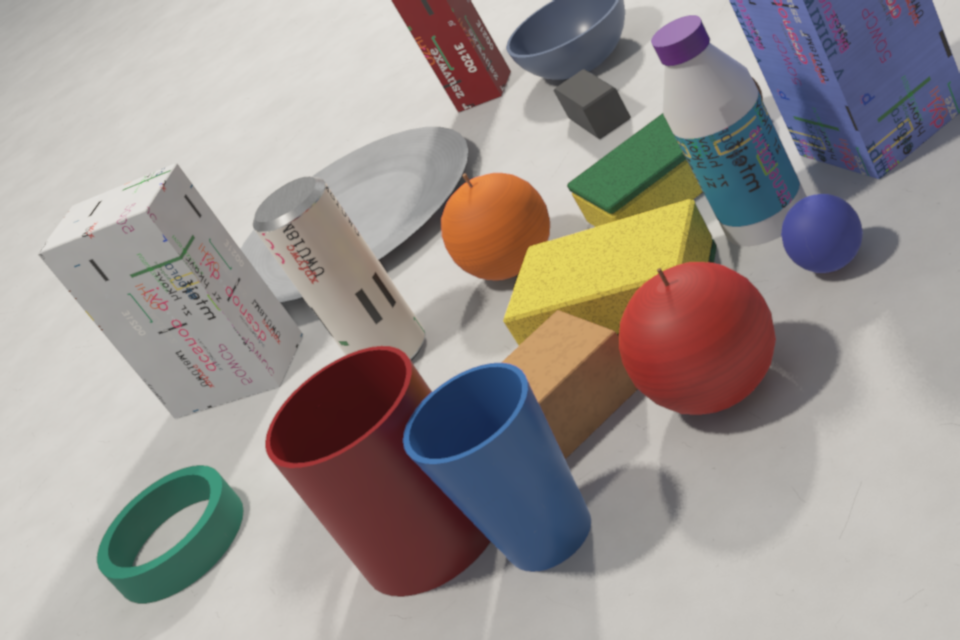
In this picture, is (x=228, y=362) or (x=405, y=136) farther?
(x=405, y=136)

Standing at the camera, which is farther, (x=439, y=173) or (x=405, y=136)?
(x=405, y=136)

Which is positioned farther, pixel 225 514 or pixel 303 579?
pixel 225 514

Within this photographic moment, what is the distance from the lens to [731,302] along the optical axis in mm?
675

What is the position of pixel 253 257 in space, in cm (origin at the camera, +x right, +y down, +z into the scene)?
(-18.6, -5.1, 113.8)

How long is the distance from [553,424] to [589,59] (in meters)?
0.445

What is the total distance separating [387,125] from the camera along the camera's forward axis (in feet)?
4.101

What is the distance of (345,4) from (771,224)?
924 mm

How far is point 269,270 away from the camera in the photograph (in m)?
1.109

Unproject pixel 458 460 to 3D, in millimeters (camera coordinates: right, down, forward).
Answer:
(-10, 64, 634)

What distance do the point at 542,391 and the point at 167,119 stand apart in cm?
99.8

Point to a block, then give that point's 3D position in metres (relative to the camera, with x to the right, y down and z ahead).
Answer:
[592, 104], at (0.082, -0.156, 1.003)

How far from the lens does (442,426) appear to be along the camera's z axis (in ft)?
2.264

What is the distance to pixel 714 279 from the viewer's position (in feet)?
2.241

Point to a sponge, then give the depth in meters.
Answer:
(604,267), 0.803 meters

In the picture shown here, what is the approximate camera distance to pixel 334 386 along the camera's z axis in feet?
2.450

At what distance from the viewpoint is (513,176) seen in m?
0.908

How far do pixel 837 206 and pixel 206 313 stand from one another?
430mm

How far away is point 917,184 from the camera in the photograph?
779mm
